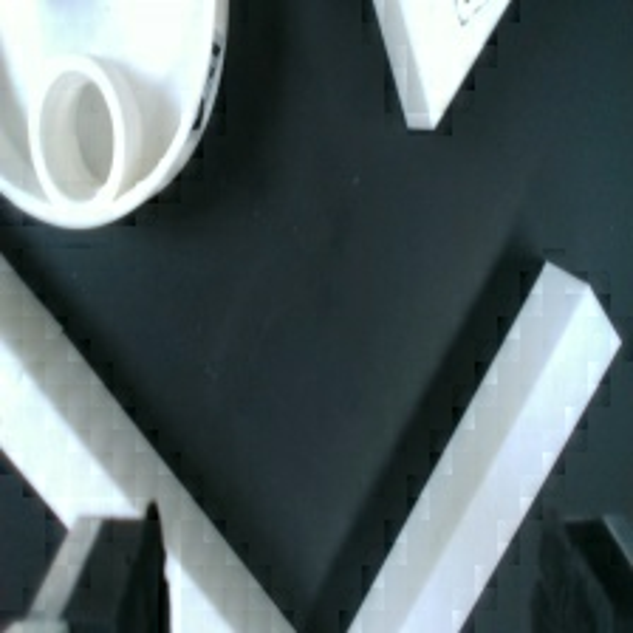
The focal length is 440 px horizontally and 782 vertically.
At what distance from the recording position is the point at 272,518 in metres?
0.207

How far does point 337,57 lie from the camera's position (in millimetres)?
183

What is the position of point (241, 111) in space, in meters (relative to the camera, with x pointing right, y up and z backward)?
(-0.033, 0.046, -0.183)

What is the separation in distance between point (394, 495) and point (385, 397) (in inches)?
1.11

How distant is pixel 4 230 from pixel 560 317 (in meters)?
0.227

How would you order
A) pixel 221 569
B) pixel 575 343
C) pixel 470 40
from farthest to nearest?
pixel 221 569
pixel 575 343
pixel 470 40

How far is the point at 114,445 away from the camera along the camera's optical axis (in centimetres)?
18.5

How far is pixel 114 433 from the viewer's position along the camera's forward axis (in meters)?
0.187

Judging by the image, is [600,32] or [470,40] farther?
[600,32]

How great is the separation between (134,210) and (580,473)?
0.708 feet

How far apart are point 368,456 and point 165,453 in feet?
0.302

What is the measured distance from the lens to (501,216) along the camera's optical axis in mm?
196

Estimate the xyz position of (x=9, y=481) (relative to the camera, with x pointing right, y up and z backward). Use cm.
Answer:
(-13.8, -4.2, -19.7)

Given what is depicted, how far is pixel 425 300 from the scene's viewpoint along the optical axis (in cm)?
19.9

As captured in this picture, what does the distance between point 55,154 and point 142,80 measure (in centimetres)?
3.4

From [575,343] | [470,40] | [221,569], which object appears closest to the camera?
[470,40]

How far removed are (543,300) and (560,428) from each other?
31 mm

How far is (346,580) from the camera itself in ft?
0.702

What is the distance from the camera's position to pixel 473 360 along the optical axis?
204 millimetres

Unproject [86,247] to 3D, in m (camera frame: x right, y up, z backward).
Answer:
(-0.098, 0.015, -0.186)

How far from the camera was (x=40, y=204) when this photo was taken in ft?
0.504

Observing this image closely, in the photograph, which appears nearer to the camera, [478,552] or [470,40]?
[470,40]

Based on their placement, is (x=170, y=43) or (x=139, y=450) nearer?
(x=170, y=43)
